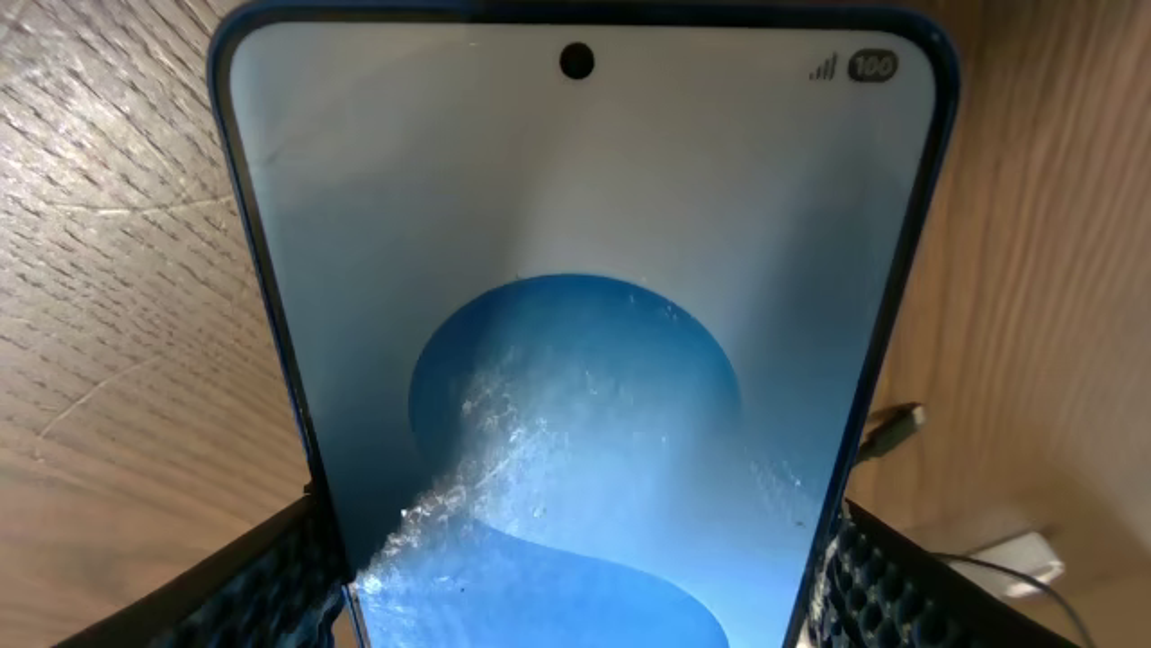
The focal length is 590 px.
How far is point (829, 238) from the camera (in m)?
0.065
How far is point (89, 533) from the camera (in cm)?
17.8
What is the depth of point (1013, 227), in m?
0.170
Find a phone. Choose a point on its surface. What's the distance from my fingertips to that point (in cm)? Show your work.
Where the fingertips would meet: at (574, 531), depth ≈ 9.5 cm
Phone: at (581, 198), depth ≈ 6.5 cm
Ahead = object depth − fingertip depth = 6.5 − 9.5 = -3.0 cm
Right of the fingertips ≈ 0.1 cm
Down from the fingertips ≈ -4.8 cm
Distance = √(ahead² + right² + down²) = √((-3.0)² + 0.1² + (-4.8)²) = 5.7 cm
